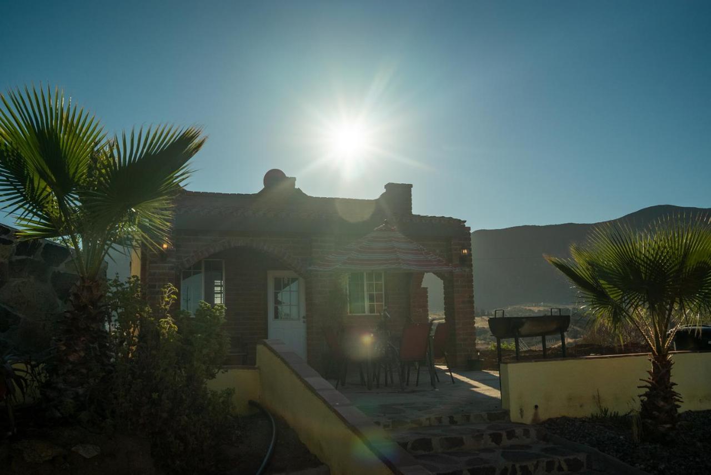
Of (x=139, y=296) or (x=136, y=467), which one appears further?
(x=139, y=296)

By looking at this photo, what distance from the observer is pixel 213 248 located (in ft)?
33.5

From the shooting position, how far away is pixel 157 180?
4719 millimetres

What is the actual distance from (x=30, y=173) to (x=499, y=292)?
59.0 meters

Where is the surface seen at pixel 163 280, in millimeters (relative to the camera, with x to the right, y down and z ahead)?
(-3325, 741, 9758)

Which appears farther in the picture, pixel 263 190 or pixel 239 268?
pixel 263 190

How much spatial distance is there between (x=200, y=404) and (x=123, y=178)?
2.08 metres

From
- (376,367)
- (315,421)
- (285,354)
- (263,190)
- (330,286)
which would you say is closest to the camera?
(315,421)

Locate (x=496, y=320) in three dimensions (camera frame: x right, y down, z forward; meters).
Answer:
(1.84, 1.08, 7.37)

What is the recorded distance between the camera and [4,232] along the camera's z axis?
5480 mm

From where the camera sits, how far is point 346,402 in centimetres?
495

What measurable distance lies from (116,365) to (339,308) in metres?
6.34

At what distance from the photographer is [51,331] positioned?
5004 mm

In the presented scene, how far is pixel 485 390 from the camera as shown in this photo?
25.7 ft

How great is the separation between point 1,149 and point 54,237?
3.12ft

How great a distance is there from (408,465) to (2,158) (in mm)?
3834

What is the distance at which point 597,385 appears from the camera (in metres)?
6.75

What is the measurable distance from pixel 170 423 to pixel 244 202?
12.9 m

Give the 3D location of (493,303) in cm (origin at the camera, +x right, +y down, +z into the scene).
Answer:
(1451, 695, 5919)

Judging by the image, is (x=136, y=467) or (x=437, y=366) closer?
(x=136, y=467)

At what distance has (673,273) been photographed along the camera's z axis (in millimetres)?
5613

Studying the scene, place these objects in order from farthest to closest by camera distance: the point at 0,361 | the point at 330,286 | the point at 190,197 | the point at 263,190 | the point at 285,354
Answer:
the point at 263,190 > the point at 190,197 > the point at 330,286 > the point at 285,354 > the point at 0,361

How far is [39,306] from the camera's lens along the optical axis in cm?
555
